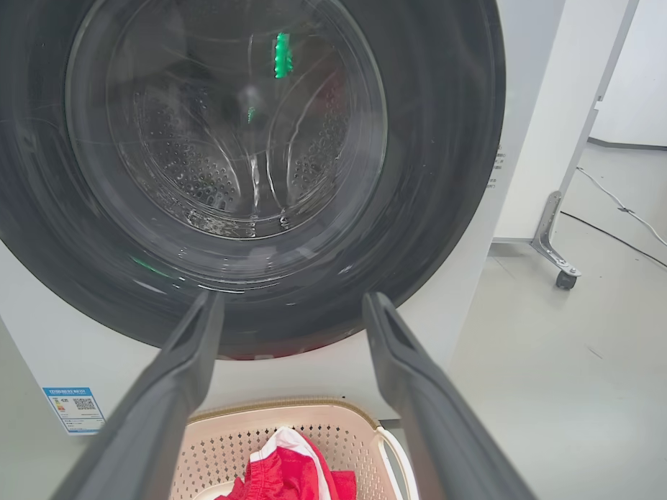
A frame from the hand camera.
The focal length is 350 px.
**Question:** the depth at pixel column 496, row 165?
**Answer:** 15.1 inches.

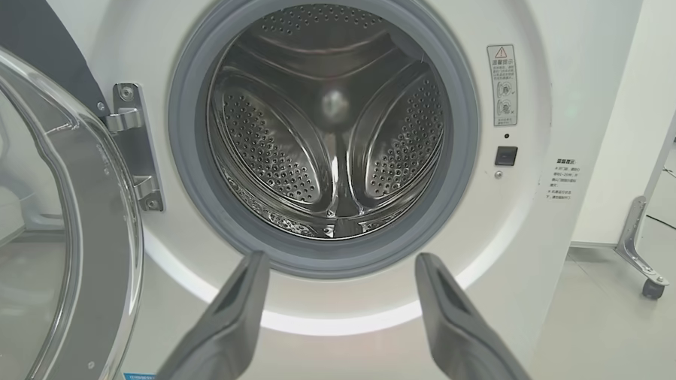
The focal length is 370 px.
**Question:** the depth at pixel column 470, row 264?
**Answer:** 17.4 inches.

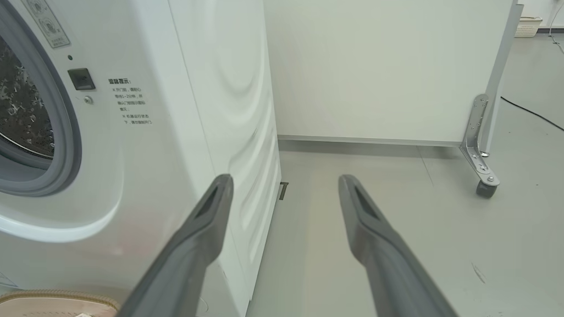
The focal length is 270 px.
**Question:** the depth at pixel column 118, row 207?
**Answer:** 13.3 inches.

